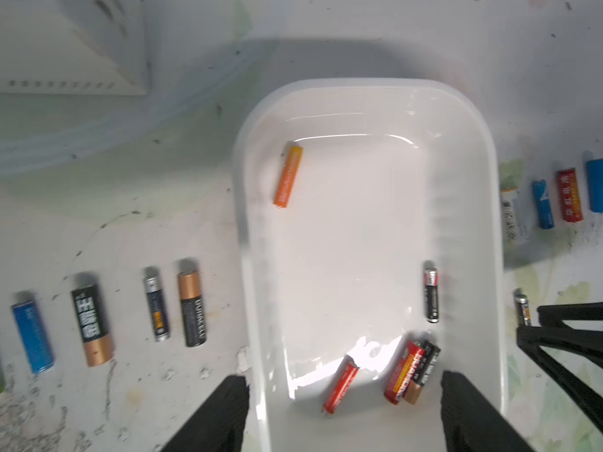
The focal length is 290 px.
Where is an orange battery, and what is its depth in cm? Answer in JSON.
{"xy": [296, 153], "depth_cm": 21.7}
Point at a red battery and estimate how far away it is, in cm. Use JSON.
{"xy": [568, 187], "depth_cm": 28.3}
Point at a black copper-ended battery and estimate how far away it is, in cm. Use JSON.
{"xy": [188, 278], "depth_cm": 20.3}
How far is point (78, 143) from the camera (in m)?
0.192
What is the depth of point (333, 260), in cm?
22.9
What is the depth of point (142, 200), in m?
0.202
